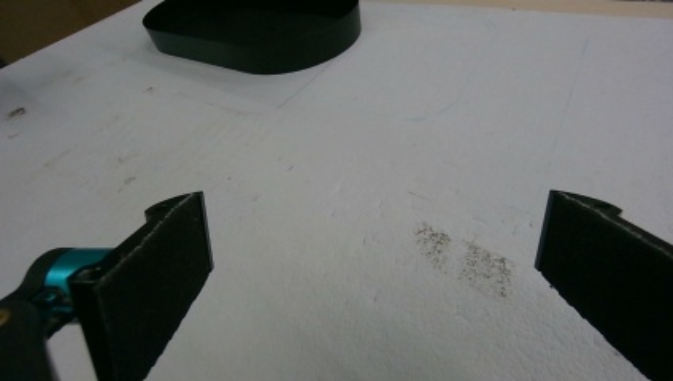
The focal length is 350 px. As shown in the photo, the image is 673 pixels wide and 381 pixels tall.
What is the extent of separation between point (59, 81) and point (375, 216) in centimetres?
44.6

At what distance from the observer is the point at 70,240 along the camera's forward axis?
0.742 feet

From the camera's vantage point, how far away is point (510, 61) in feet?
0.921

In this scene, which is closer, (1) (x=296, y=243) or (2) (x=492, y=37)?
(1) (x=296, y=243)

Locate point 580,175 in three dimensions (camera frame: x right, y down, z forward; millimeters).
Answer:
(137, -8, 192)

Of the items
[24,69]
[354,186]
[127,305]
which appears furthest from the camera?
[24,69]

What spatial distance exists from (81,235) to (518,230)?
267 millimetres

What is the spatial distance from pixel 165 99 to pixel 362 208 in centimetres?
24.8

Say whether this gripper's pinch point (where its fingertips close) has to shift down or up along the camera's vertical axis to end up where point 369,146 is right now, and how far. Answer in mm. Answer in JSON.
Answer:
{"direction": "up", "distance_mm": 36}

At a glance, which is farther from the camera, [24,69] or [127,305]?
[24,69]

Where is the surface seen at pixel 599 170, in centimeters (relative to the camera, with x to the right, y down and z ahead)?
(14.7, -1.1, 19.2)

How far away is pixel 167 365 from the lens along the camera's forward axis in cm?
16.0

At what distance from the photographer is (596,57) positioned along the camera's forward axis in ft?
0.866

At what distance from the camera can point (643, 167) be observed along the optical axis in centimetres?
18.8

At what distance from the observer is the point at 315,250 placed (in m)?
0.189

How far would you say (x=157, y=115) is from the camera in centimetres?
31.9

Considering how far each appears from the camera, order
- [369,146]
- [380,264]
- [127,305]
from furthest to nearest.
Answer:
[369,146]
[380,264]
[127,305]

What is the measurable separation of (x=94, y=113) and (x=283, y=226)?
27.0 centimetres

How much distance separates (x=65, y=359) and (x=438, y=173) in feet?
0.730

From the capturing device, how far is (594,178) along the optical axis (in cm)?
18.9

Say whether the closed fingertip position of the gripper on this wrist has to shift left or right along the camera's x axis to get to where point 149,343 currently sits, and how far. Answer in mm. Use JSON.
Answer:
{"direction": "left", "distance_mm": 45}

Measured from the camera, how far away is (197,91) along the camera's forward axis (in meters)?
0.338

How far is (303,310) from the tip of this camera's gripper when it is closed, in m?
0.079

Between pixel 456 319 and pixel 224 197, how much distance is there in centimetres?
15.7

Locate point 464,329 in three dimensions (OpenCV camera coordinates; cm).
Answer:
(5.5, 6.0, 14.8)

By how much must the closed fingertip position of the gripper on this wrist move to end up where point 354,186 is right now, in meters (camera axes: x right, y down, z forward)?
(0.003, -0.009, 0.103)

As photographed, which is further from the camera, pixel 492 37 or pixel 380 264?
pixel 492 37
